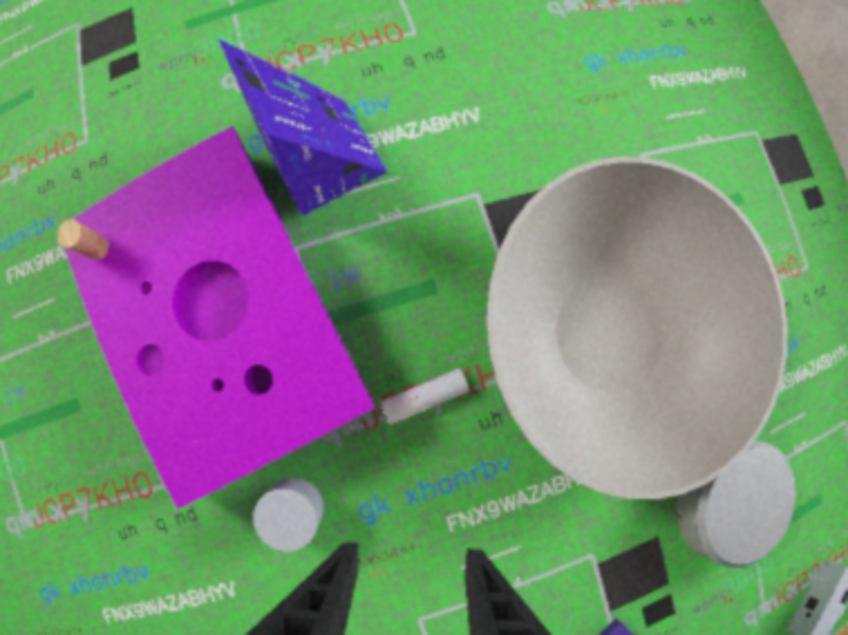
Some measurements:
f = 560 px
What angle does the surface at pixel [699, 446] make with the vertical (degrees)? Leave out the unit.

27

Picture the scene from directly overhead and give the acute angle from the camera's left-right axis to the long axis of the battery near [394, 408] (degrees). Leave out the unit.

23

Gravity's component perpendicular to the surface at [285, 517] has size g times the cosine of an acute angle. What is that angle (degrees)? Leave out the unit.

0

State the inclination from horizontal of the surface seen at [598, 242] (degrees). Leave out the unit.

35

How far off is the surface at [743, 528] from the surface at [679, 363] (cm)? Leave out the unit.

11.8

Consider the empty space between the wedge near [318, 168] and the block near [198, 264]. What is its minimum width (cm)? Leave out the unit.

1.2

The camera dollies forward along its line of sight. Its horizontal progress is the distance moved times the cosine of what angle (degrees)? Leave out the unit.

82

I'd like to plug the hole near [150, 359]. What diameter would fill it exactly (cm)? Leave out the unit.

1.7

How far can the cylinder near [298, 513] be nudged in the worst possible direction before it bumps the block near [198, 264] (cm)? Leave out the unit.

1.4

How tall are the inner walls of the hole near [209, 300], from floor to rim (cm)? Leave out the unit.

1.2

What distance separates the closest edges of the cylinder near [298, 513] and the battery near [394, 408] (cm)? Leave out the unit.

5.9

